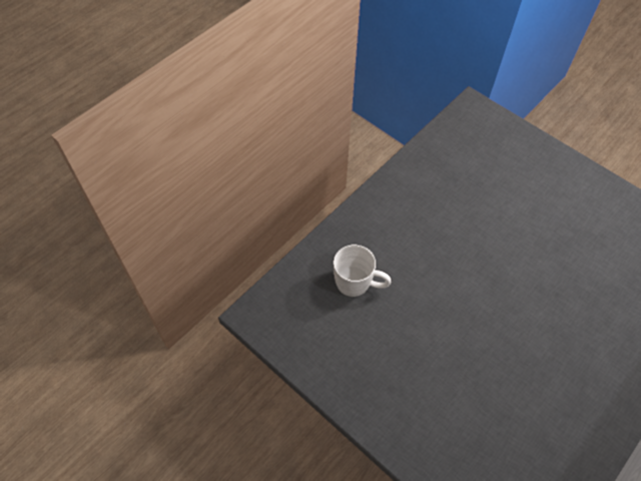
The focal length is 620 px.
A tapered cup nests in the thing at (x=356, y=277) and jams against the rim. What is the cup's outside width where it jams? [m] 0.075
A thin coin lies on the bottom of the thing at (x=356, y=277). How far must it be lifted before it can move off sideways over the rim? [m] 0.073
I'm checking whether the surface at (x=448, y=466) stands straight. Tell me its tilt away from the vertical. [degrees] 90
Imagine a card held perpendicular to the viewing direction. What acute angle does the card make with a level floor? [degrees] 31
